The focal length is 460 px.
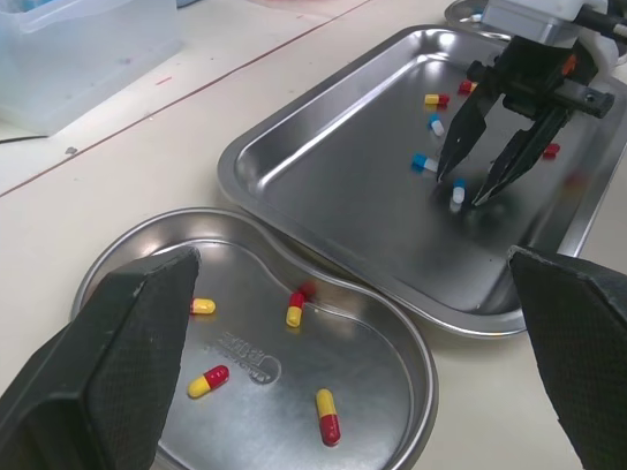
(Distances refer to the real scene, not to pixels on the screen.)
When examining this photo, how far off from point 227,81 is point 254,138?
0.118 m

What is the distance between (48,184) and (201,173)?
0.098m

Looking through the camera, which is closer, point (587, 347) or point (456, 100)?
point (587, 347)

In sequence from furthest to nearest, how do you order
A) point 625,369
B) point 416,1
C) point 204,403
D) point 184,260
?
point 416,1 > point 204,403 > point 184,260 > point 625,369

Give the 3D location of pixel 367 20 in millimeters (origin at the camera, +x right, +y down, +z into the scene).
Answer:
(57, -231, 477)

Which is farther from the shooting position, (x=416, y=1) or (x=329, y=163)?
(x=416, y=1)

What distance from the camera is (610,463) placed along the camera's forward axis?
0.069 m

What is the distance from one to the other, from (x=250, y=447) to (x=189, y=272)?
0.128 metres

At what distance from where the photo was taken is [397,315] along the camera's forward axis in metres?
0.214

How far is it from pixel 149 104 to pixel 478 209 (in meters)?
0.263

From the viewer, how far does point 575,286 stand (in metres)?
0.075

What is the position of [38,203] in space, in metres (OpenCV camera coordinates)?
(-0.171, -0.020, 0.280)

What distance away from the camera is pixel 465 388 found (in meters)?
0.203

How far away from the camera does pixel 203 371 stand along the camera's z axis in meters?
0.214

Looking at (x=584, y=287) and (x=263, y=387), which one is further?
(x=263, y=387)

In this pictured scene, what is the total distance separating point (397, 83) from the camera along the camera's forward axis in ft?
1.296

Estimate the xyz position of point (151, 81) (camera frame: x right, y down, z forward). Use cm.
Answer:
(-13.9, -13.2, 38.4)

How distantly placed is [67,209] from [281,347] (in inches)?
6.41

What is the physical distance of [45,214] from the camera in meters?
0.274

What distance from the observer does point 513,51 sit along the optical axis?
0.266m

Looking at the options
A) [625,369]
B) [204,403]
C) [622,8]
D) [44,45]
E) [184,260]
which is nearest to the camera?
[625,369]

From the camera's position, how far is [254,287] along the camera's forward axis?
24.4 cm

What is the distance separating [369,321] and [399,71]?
0.267 metres
